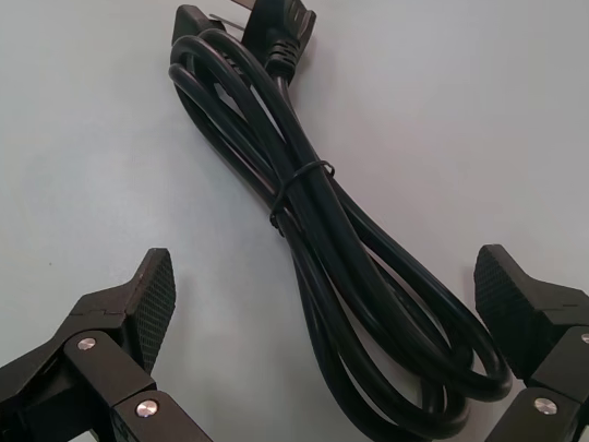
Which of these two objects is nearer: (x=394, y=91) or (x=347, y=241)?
(x=347, y=241)

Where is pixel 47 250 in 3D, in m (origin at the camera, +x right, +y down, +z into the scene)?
(-0.102, 0.012, 0.195)

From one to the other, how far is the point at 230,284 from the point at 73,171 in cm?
8.9

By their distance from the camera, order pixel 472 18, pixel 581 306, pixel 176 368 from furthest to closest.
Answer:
pixel 472 18 → pixel 176 368 → pixel 581 306

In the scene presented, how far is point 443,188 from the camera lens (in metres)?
0.196

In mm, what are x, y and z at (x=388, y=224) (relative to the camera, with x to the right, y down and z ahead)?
(38, 1, 191)

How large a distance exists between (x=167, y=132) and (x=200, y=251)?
0.060m

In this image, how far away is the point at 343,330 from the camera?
140 mm

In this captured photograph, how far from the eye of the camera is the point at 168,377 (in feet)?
0.563

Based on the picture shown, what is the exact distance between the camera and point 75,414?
0.339ft

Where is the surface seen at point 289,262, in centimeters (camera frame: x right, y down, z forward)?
(-0.2, 1.6, 18.7)

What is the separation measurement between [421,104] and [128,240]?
140mm

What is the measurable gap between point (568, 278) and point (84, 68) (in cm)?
23.3

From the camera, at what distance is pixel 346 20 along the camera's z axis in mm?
234

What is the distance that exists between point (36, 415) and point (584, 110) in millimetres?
228

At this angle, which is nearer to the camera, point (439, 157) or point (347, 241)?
point (347, 241)

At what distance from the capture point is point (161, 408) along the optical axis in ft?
0.281

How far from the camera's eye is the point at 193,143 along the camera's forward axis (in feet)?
0.690

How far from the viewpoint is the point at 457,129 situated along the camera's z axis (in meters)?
0.207

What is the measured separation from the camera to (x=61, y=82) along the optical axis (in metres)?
0.229

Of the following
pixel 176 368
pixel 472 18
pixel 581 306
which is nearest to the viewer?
pixel 581 306

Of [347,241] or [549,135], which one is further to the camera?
[549,135]

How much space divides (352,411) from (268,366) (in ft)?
0.137
